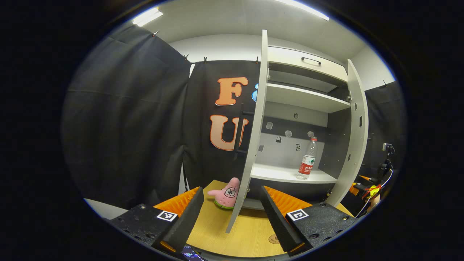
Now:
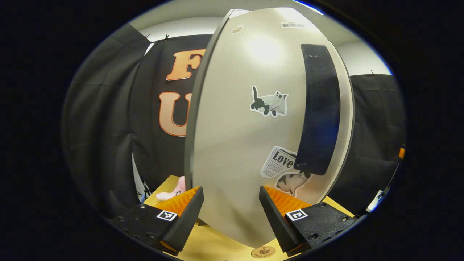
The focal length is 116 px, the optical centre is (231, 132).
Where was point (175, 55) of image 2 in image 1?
[219, 81]
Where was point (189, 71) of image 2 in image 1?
[233, 98]
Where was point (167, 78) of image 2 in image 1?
[216, 103]
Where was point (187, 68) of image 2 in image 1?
[231, 95]
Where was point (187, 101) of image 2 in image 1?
[234, 124]
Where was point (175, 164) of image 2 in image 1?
[221, 172]
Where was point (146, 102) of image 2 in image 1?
[197, 121]
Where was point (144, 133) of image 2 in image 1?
[194, 146]
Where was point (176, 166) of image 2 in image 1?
[222, 173]
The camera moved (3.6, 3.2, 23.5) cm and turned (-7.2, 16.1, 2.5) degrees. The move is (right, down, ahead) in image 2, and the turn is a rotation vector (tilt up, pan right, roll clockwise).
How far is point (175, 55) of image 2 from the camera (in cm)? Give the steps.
Same point in image 1: (219, 81)
Lens distortion: too large to triangulate
Depth ~ 67.7 cm
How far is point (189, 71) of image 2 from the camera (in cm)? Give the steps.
Same point in image 1: (233, 98)
Lens distortion: too large to triangulate
Depth ~ 69.3 cm
